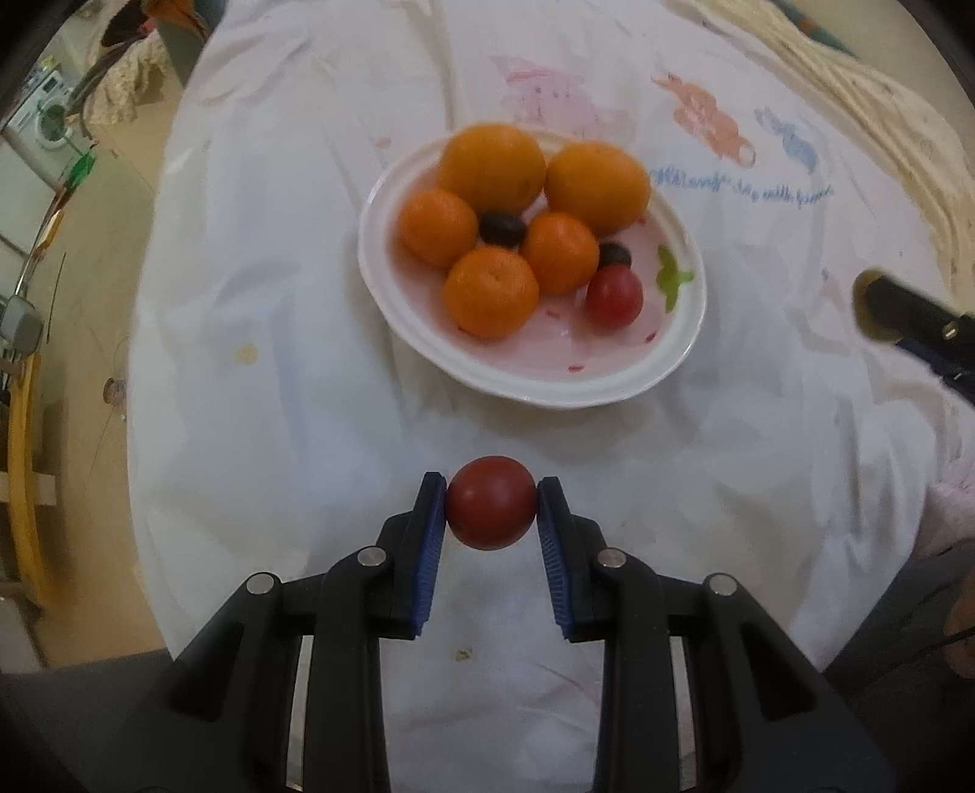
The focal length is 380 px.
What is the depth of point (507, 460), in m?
0.120
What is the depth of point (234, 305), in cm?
15.0
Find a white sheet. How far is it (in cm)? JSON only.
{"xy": [275, 379], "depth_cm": 15.0}
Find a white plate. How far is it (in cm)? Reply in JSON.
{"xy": [616, 391], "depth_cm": 16.4}
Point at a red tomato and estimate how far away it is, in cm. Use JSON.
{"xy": [492, 502], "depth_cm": 11.0}
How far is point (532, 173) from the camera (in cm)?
17.9
